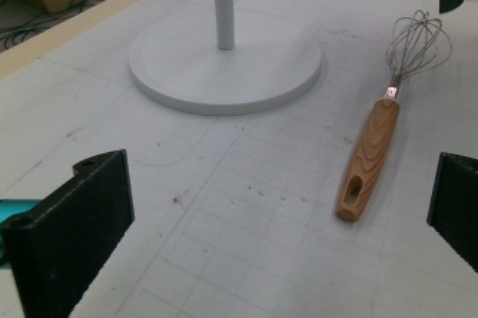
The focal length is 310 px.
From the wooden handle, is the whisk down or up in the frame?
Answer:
up
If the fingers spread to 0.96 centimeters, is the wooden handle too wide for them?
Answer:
Yes
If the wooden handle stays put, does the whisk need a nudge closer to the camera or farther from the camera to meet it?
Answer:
closer
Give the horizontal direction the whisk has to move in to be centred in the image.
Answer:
left
